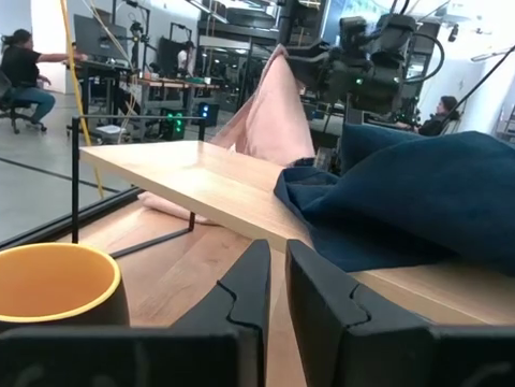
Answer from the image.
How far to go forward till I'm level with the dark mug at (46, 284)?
The dark mug at (46, 284): 11.2 centimeters.
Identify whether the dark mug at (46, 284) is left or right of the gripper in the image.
My answer: left.
